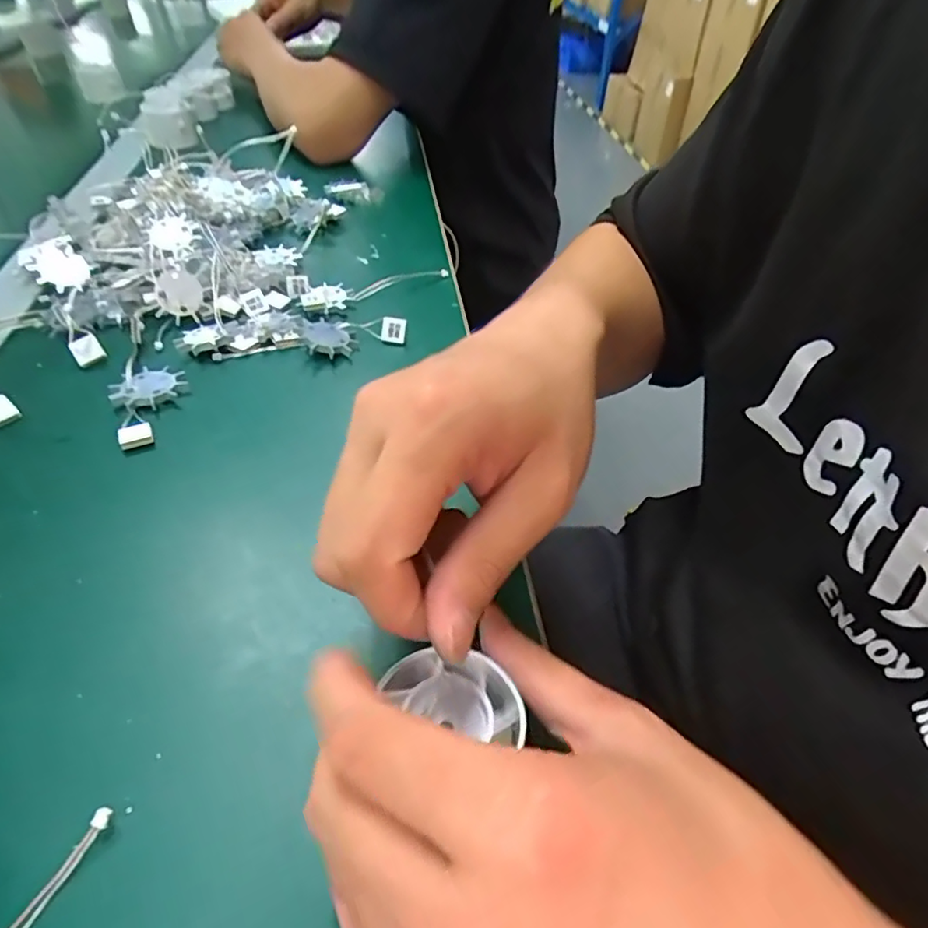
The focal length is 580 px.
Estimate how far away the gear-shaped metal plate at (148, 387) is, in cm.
33.7
